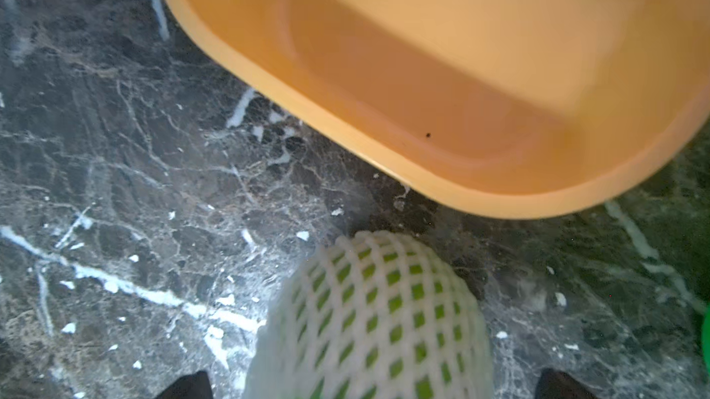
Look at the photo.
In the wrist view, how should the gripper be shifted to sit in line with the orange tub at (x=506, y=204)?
To point right at the orange tub at (x=506, y=204), I need to shift 1.3 inches right and 1.9 inches up.

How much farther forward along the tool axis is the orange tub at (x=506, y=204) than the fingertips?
Along the gripper's pointing direction, the orange tub at (x=506, y=204) lies ahead of the fingertips by 0.5 inches.

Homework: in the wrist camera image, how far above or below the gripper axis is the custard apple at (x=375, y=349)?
To line the gripper up with the custard apple at (x=375, y=349) in its own frame, it must move 0.4 inches up.

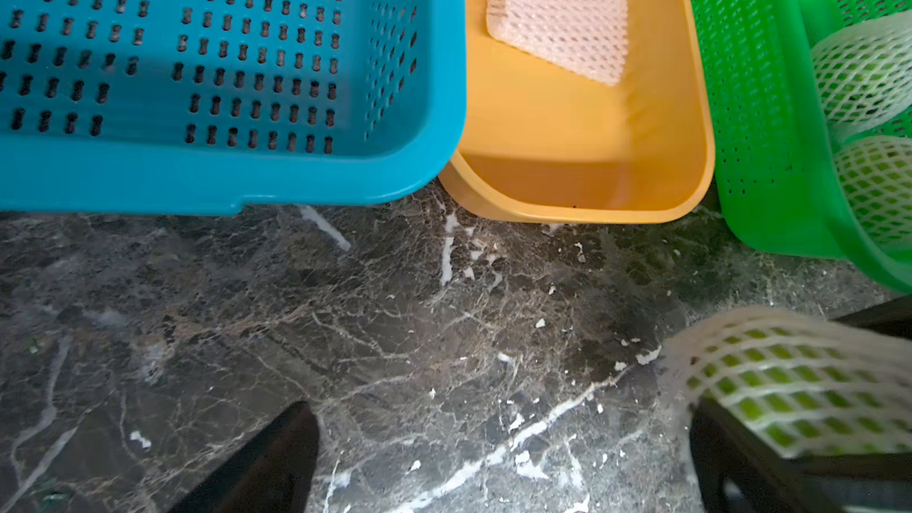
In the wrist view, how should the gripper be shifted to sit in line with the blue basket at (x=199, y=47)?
To point right at the blue basket at (x=199, y=47), I need to shift 6.2 inches left and 2.5 inches up.

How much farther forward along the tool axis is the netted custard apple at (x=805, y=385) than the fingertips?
Along the gripper's pointing direction, the netted custard apple at (x=805, y=385) lies ahead of the fingertips by 1.3 inches.

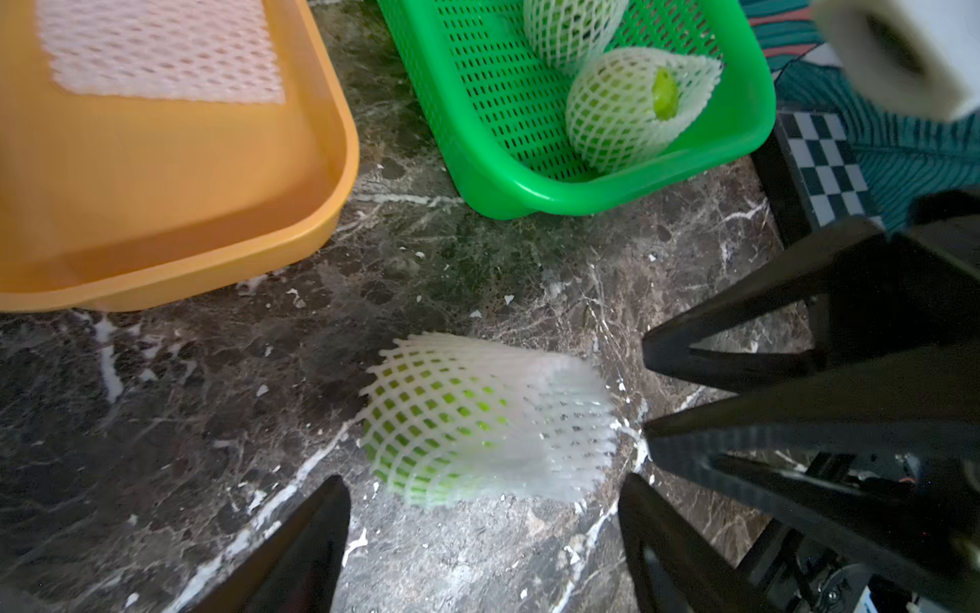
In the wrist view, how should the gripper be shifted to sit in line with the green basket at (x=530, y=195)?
To point right at the green basket at (x=530, y=195), I need to shift 0.9 inches right and 2.2 inches up.

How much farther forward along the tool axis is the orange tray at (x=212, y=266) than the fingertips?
Along the gripper's pointing direction, the orange tray at (x=212, y=266) lies ahead of the fingertips by 2.6 inches.

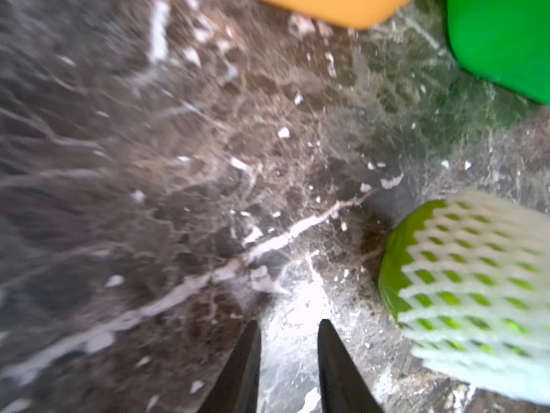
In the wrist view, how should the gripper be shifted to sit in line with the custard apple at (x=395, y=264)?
To point right at the custard apple at (x=395, y=264), I need to shift 2.1 inches right and 0.3 inches up.

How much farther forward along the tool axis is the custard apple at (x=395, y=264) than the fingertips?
Along the gripper's pointing direction, the custard apple at (x=395, y=264) lies ahead of the fingertips by 1.1 inches.

